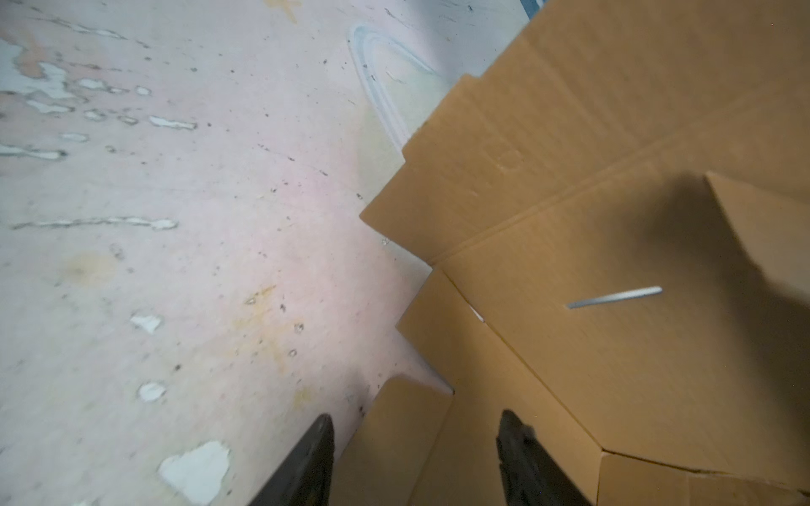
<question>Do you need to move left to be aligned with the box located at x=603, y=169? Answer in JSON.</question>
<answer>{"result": false}</answer>
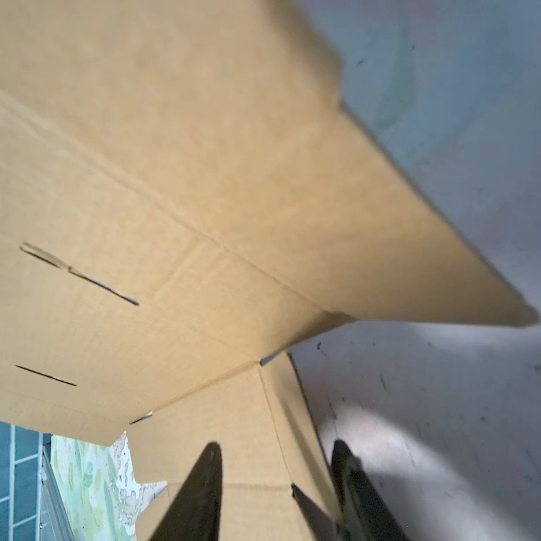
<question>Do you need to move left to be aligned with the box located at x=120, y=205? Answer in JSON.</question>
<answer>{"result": true}</answer>
